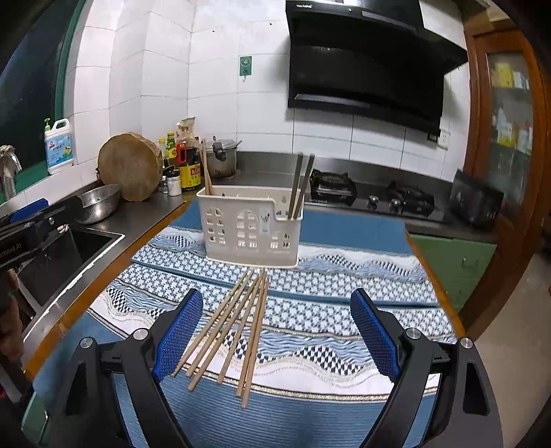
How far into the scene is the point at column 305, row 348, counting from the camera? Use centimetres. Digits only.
26.6
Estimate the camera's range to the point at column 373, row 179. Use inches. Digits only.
43.5
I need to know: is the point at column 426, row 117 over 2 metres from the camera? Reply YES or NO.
NO
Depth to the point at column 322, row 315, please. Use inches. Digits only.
12.4
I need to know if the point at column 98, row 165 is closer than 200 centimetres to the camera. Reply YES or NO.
YES
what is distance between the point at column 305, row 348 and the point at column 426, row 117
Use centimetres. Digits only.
126.8
